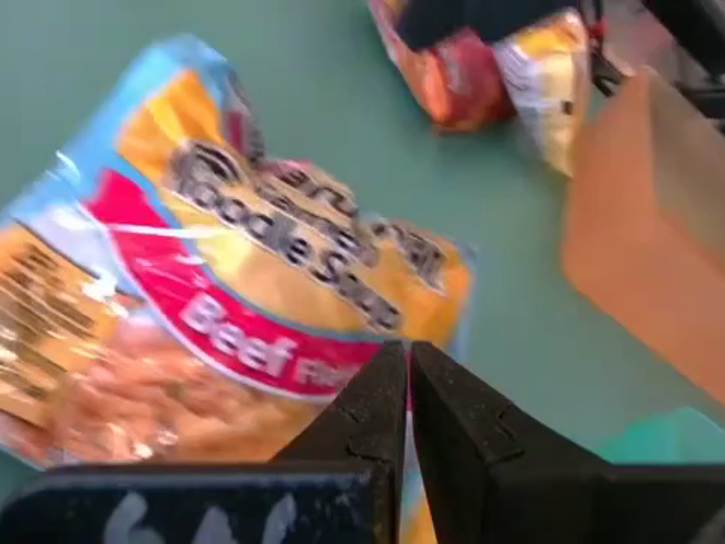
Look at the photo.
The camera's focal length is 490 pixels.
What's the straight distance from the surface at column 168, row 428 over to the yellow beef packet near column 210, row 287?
around 3.4 cm

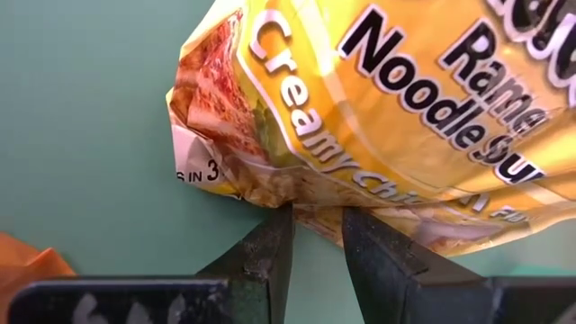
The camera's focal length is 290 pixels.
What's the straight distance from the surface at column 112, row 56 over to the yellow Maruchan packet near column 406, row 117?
around 8.1 cm

